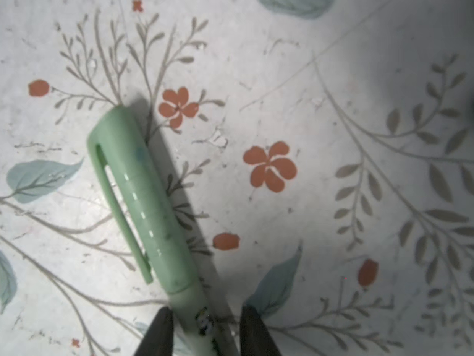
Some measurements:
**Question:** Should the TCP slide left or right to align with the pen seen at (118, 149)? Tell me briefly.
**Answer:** Aligning the TCP with the pen seen at (118, 149) requires a shift to the left.

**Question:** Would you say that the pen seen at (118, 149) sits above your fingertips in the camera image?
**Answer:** Yes.

